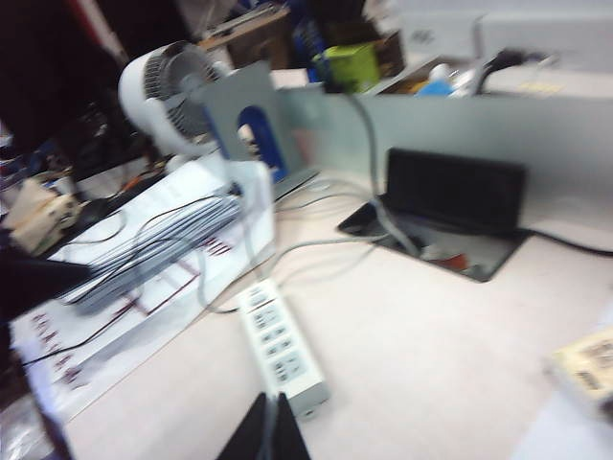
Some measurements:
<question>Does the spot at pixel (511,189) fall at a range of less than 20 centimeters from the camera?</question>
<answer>No</answer>
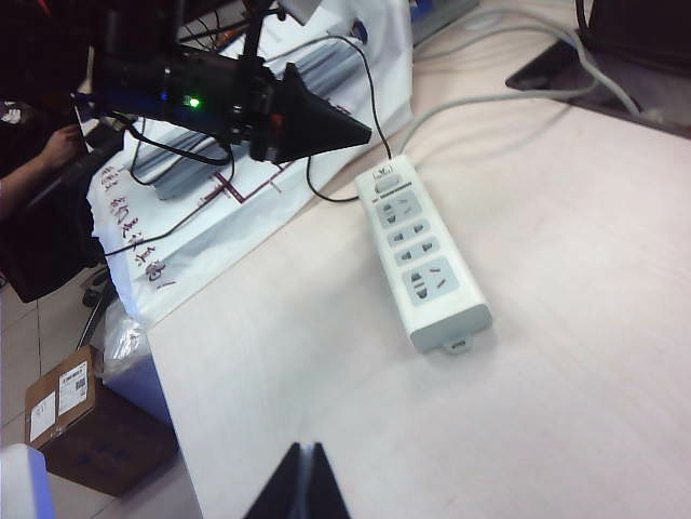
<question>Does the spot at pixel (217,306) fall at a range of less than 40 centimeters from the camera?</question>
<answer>No</answer>
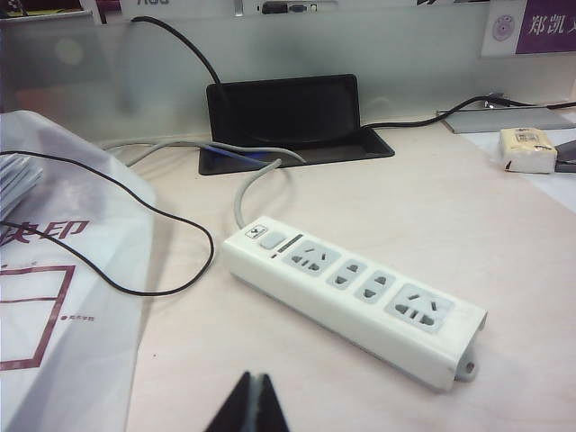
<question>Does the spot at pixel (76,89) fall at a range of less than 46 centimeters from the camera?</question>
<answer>No</answer>
